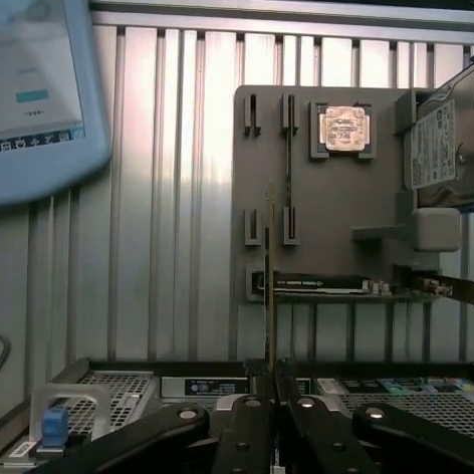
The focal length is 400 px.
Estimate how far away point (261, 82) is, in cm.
40.0
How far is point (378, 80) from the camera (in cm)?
40.6
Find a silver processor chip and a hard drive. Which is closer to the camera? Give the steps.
Silver processor chip: pixel (345, 127), depth ~ 38.0 cm
Hard drive: pixel (470, 153), depth ~ 27.9 cm
Depths: 27.9 < 38.0
Closer to the camera: hard drive
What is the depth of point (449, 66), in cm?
41.1
